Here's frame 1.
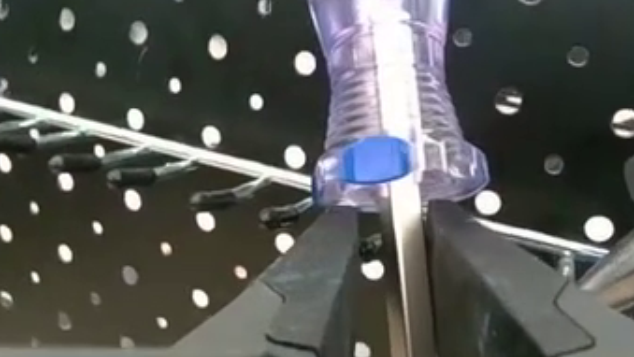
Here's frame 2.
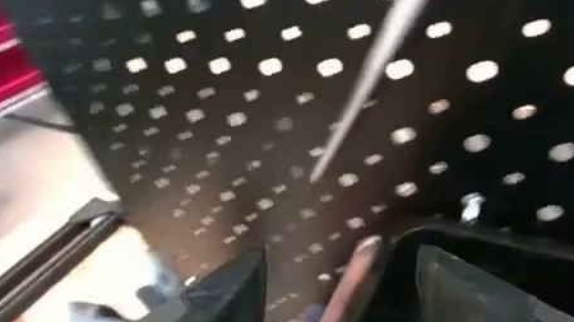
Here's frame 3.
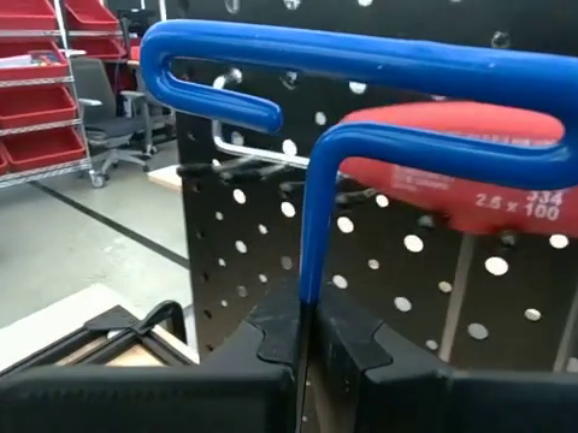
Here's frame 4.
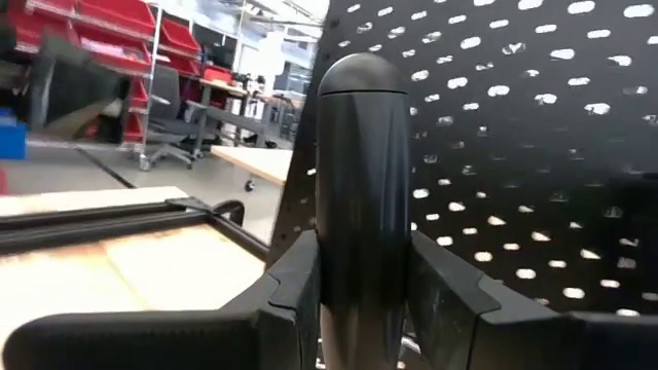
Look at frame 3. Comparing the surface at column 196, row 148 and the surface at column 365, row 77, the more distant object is the surface at column 196, row 148.
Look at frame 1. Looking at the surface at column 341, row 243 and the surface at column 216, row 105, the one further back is the surface at column 216, row 105.
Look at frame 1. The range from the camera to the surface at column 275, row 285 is 0.07m.
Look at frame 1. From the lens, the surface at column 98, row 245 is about 0.19m away.
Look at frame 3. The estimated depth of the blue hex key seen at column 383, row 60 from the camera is 0.06m.
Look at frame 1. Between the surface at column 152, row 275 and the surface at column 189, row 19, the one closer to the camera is the surface at column 189, row 19.
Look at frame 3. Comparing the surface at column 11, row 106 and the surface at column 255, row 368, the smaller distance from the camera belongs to the surface at column 255, row 368.
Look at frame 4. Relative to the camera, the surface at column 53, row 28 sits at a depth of 2.51m.
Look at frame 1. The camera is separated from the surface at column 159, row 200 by 0.17m.
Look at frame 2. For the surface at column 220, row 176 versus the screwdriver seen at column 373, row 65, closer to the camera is the screwdriver seen at column 373, row 65.
